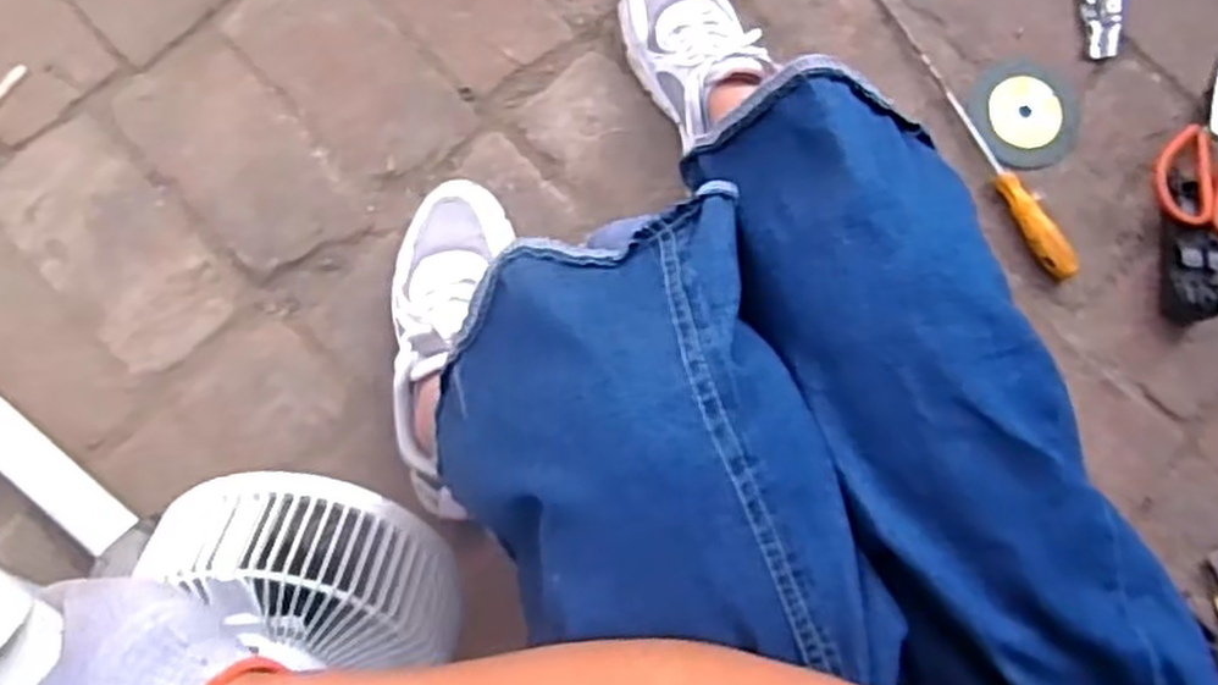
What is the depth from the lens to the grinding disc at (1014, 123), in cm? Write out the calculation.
Edge pixels: (967, 111), (1076, 111)
Real size parallel to the image plane ≈ 10.1 cm
Size in pixels = 1076 - 967 = 109 px
Focal length ≈ 950 px
Depth = focal length · real size / size in pixels = 950 · 10.1 / 109 = 88.0 cm
